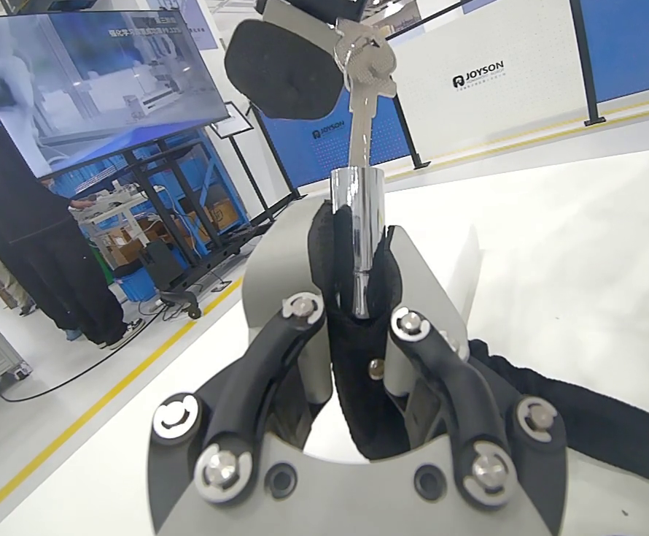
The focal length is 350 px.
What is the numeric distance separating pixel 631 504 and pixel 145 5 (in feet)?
12.014

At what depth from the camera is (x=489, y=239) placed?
0.425 m

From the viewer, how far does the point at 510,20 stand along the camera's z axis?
7.522 ft

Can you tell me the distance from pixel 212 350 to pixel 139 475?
153mm

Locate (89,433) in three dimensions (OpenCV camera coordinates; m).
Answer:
(-1.008, 0.707, 1.598)

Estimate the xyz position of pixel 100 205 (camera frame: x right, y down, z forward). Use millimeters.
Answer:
(-1598, -446, 2566)

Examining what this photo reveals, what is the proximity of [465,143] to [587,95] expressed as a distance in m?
0.997

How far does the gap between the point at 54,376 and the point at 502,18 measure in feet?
13.019

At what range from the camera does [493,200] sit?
0.517 metres

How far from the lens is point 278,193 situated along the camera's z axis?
13.219ft

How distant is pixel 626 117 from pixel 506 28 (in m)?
1.104

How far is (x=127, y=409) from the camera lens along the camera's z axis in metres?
0.405

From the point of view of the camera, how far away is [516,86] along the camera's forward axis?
2.529 m

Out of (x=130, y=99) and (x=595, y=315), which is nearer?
(x=595, y=315)

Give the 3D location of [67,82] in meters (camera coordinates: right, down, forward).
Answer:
(-1.404, -1.004, 1.869)

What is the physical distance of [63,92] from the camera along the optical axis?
185.5cm

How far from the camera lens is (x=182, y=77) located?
2429 mm

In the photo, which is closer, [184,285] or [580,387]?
[580,387]

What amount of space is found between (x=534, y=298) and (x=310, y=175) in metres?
3.791

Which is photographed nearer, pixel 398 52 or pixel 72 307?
pixel 72 307

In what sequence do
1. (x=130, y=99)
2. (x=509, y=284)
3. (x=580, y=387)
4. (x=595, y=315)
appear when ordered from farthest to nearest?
(x=130, y=99) → (x=509, y=284) → (x=595, y=315) → (x=580, y=387)

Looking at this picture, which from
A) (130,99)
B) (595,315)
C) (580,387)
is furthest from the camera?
(130,99)

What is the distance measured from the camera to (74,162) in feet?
6.294
